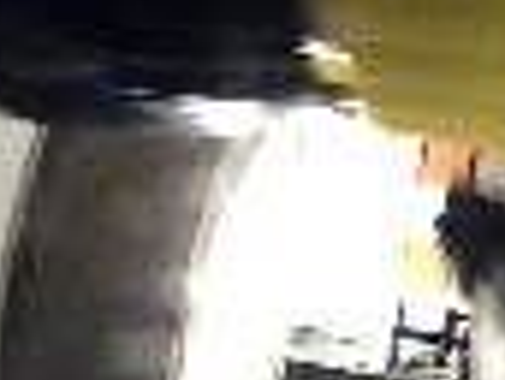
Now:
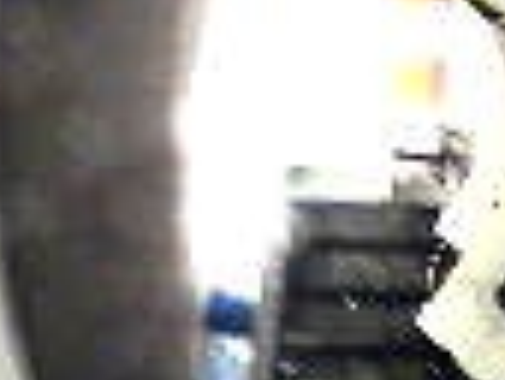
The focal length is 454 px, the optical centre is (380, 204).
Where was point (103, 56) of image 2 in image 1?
[142, 190]
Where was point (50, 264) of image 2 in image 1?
[45, 362]
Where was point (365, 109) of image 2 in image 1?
[377, 284]
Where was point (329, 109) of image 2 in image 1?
[343, 279]
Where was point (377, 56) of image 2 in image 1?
[396, 235]
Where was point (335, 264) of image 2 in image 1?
out of view
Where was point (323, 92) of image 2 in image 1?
[340, 261]
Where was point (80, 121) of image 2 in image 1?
[106, 243]
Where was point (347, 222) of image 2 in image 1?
out of view
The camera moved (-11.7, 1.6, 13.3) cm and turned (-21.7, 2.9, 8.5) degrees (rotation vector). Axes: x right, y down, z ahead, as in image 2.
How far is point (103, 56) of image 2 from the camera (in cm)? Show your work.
In image 1: (142, 190)
Lens distortion: too large to triangulate
Estimated depth ~ 197.5 cm
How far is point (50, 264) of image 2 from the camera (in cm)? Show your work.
In image 1: (45, 362)
Lens distortion: too large to triangulate
Estimated depth ~ 172.1 cm
